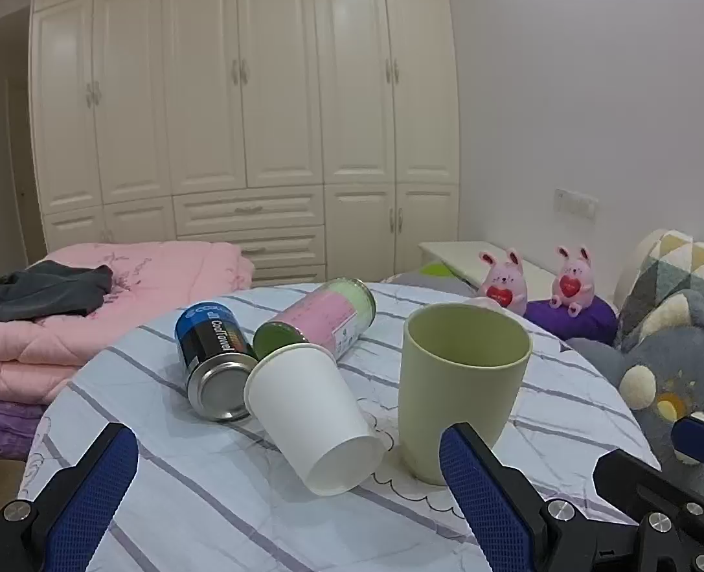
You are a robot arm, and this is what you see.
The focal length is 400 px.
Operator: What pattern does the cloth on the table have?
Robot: It has dark greyish stripes on a pale background.
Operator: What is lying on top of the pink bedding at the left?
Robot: A dark grey piece of fabric
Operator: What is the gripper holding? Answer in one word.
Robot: Nothing
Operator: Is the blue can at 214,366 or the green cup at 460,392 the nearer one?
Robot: Pretty sure it's the green cup.
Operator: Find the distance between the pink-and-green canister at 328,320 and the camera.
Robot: Depth: 13.8in.
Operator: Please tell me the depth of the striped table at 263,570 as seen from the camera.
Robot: The striped table at 263,570 sits about 6.5in away.
